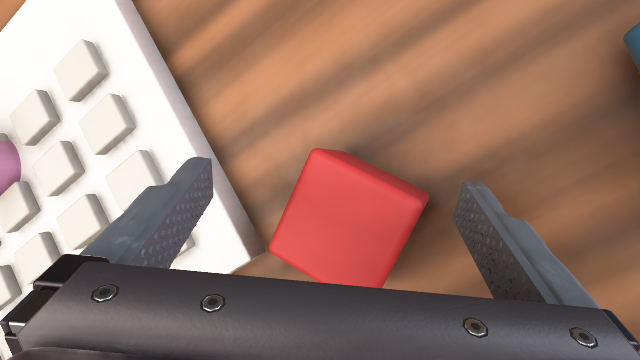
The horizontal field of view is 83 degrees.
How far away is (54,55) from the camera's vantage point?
0.882ft

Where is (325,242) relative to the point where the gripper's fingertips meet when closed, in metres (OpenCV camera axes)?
(-0.004, 0.026, 0.010)

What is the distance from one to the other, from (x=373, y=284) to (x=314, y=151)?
6.8 centimetres

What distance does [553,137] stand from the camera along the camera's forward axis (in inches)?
7.19

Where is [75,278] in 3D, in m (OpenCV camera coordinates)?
(-0.049, 0.020, 0.072)

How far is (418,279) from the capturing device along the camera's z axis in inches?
8.20

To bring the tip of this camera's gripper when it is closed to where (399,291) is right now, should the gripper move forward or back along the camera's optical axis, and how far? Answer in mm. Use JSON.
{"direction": "back", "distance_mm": 88}

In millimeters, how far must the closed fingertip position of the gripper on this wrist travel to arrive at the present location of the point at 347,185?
8

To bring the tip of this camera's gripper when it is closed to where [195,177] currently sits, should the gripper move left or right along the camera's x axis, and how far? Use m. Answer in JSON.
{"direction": "left", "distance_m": 0.056}

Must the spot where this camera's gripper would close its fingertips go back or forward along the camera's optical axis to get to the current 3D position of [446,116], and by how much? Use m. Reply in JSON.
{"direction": "forward", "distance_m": 0.035}

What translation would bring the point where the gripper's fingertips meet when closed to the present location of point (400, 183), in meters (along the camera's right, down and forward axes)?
(0.034, -0.002, 0.019)

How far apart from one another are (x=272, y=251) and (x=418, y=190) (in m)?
0.082

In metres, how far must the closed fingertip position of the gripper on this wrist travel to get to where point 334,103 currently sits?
0.076

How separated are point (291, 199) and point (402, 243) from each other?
5.7 centimetres

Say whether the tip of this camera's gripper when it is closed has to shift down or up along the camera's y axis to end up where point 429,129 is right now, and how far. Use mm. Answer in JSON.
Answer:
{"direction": "up", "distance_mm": 32}

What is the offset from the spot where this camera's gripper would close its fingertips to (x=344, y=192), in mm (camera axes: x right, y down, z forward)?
(5, 2, 5)

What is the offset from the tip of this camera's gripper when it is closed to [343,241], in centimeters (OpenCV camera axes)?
(0.4, 2.5, 0.6)

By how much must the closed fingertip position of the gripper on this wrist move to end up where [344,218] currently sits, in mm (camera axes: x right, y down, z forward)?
(5, 14, 6)

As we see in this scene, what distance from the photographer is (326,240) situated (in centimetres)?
17.3

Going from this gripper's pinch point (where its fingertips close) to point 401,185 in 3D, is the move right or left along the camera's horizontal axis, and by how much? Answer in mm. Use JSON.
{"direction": "right", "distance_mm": 33}
